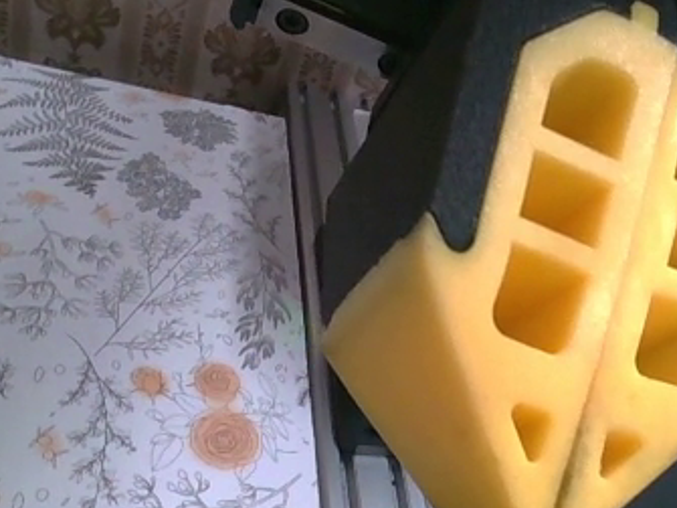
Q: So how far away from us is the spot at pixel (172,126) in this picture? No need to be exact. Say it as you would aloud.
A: six hundred fifty millimetres
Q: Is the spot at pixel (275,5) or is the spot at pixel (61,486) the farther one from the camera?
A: the spot at pixel (61,486)
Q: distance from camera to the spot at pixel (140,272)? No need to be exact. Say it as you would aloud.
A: five hundred seventeen millimetres
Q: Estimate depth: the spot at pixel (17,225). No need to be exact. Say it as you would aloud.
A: five hundred sixteen millimetres
